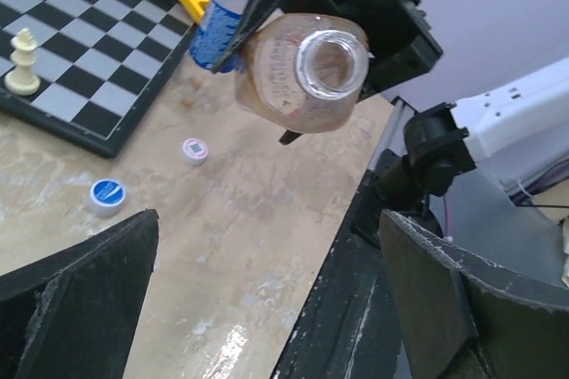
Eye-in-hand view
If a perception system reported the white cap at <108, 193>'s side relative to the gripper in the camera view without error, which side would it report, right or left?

Left

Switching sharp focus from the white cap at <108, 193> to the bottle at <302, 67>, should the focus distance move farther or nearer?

Nearer

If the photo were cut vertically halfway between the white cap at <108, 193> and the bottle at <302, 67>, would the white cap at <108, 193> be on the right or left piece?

Left

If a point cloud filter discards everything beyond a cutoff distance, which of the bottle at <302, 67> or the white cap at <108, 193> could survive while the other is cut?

The bottle

